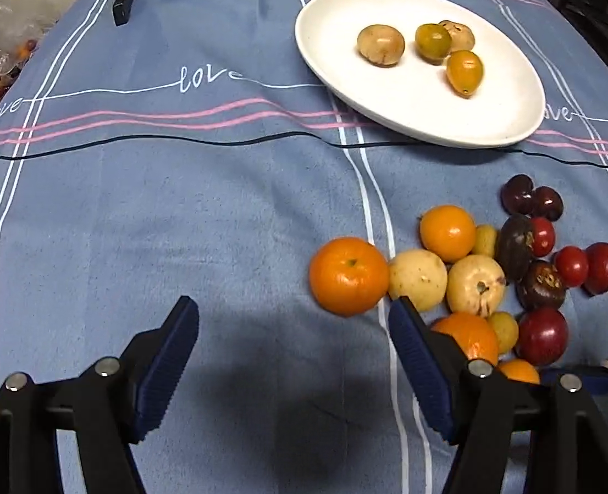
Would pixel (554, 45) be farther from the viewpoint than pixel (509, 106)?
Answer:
yes
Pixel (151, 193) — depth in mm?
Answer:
218 millimetres
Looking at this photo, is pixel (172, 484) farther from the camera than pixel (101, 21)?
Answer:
no
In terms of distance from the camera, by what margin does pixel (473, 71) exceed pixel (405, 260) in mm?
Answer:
60 millimetres
